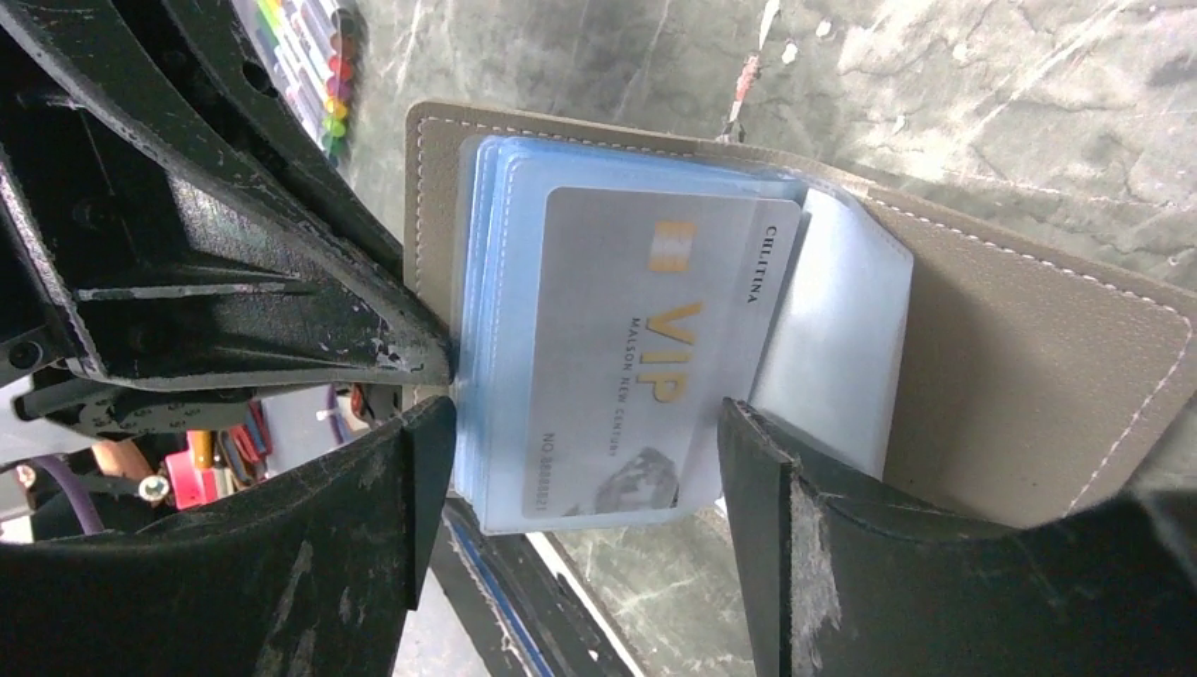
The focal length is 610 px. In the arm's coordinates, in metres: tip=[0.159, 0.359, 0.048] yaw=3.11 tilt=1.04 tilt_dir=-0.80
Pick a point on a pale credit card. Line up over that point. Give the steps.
Pale credit card: pixel (662, 267)
Spot straight below the gripper: (585, 412)
Error right in the picture: about 0.025 m
Error up in the picture: about 0.038 m
Picture right, in the arm's axes = (cos(yaw), sin(yaw)) = (cos(3.11), sin(3.11)) = (-1.000, 0.032)
Picture up, in the arm's axes = (-sin(yaw), cos(yaw)) = (-0.032, -1.000)
Move = error right * picture right + error up * picture up = 0.025 * (-1.000, 0.032) + 0.038 * (-0.032, -1.000) = (-0.026, -0.037) m
New position = tip + move = (0.159, 0.359) + (-0.026, -0.037) = (0.133, 0.322) m
Length of the move = sqrt((-0.026)^2 + (-0.037)^2) = 0.045 m
Lined up already (within 0.02 m)? 0.045 >= 0.02, so no
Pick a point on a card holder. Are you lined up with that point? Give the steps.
Card holder: pixel (1049, 377)
Spot straight below the gripper: (585, 412)
Error right in the picture: about 0.082 m
Error up in the picture: about 0.021 m
Picture right, in the arm's axes = (cos(yaw), sin(yaw)) = (cos(3.11), sin(3.11)) = (-1.000, 0.032)
Picture up, in the arm's axes = (-sin(yaw), cos(yaw)) = (-0.032, -1.000)
Move = error right * picture right + error up * picture up = 0.082 * (-1.000, 0.032) + 0.021 * (-0.032, -1.000) = (-0.083, -0.018) m
New position = tip + move = (0.159, 0.359) + (-0.083, -0.018) = (0.076, 0.341) m
Length of the move = sqrt((-0.083)^2 + (-0.018)^2) = 0.085 m
Lined up (within 0.02 m)? 0.085 >= 0.02, so no
